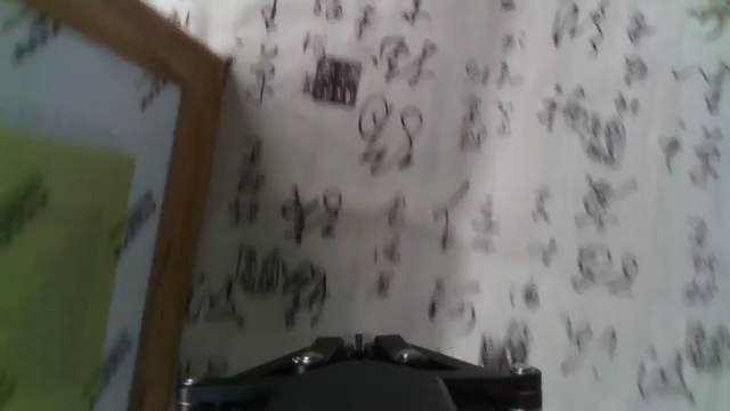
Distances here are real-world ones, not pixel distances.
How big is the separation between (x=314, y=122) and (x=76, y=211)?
157mm

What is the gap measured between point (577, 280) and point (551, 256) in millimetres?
24

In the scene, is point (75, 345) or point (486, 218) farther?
point (486, 218)

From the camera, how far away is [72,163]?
24.5cm

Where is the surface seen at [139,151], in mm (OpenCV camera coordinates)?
(-130, -28, 294)

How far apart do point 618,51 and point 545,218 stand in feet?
0.42

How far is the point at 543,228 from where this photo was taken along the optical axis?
0.36 m

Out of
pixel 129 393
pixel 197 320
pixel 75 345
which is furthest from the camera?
pixel 197 320

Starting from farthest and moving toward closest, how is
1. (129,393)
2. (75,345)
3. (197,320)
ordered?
1. (197,320)
2. (129,393)
3. (75,345)

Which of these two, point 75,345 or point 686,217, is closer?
point 75,345

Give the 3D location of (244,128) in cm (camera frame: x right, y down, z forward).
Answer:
(-8.4, -4.9, 35.2)

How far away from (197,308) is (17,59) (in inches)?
7.58

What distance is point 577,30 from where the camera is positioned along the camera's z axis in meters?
0.36

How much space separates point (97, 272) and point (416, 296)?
19.5 cm

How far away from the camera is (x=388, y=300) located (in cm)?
35.2

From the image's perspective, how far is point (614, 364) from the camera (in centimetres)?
35.5

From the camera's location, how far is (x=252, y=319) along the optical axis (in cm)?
34.8

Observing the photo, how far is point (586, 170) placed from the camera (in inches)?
14.11

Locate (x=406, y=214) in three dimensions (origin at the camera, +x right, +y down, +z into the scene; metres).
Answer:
(0.026, 0.010, 0.353)

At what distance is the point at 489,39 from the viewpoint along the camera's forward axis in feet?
1.18

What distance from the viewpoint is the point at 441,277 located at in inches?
13.90

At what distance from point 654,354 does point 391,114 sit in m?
0.24

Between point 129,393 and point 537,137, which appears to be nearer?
point 129,393
